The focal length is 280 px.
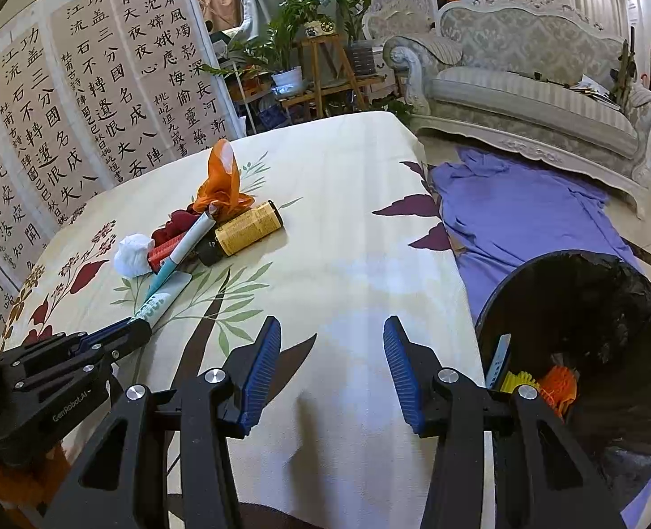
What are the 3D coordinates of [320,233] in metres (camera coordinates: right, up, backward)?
(-0.004, 0.023, -0.202)

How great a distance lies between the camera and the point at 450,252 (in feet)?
0.530

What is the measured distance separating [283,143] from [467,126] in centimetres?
142.7

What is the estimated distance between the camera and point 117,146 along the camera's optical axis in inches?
30.58

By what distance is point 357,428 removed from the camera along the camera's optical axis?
10.8cm

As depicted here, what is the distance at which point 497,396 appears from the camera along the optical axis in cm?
6.8

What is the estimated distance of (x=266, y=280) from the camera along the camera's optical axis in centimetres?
18.3

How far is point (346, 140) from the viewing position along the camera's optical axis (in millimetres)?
311

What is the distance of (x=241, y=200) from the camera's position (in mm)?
225

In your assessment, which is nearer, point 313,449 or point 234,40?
point 313,449

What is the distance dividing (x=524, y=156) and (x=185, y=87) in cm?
171.5

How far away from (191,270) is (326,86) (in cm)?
132.8

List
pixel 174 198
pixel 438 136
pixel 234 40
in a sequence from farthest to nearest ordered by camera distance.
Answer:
pixel 438 136 → pixel 234 40 → pixel 174 198

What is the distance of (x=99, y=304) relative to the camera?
0.214m

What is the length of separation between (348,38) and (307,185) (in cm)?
135.1

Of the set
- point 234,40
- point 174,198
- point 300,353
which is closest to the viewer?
point 300,353

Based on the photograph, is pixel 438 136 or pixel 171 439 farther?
pixel 438 136

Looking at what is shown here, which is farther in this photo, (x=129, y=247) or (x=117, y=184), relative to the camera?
(x=117, y=184)

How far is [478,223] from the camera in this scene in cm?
99.4

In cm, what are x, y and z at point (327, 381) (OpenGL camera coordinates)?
(0.1, -5.8, -12.8)

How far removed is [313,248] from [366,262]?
0.041 metres

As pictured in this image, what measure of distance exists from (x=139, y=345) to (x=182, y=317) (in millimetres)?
40

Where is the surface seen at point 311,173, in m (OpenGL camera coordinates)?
(-0.015, 0.091, -0.269)
